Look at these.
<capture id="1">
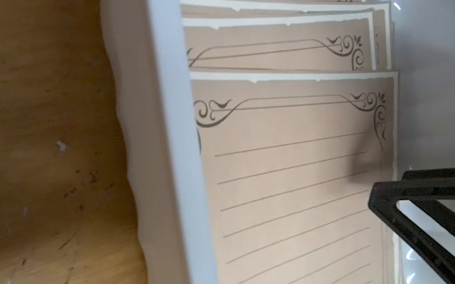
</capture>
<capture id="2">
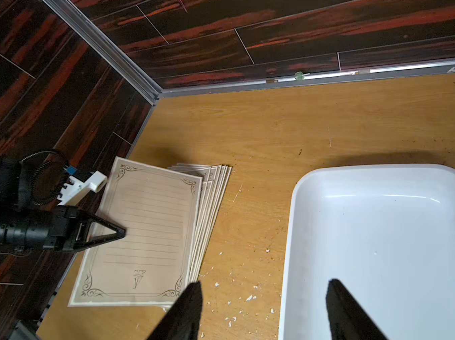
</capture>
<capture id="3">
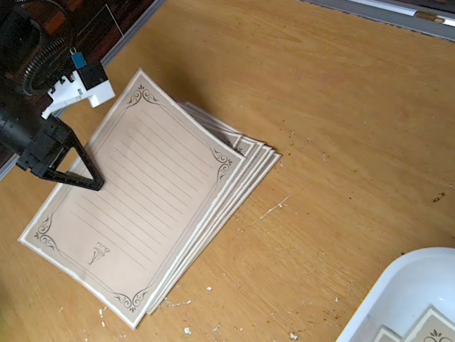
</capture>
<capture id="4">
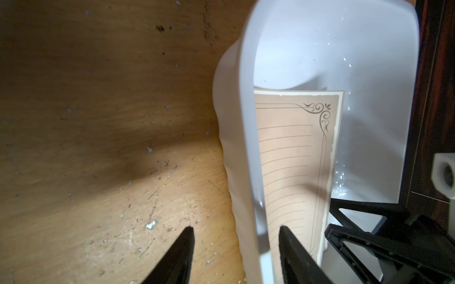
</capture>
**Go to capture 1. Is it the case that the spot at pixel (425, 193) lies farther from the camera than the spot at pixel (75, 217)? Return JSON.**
{"estimate": true}

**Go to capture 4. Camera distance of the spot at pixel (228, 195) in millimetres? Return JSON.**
{"estimate_mm": 160}

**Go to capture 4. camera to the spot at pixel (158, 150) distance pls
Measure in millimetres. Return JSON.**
{"estimate_mm": 119}

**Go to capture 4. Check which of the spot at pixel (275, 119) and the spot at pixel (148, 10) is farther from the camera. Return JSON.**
{"estimate": "spot at pixel (275, 119)"}

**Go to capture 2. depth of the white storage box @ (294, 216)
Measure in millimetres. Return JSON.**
{"estimate_mm": 357}

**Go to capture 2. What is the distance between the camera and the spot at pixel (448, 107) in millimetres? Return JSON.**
{"estimate_mm": 356}

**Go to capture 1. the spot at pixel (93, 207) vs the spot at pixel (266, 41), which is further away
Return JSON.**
{"estimate": "spot at pixel (266, 41)"}

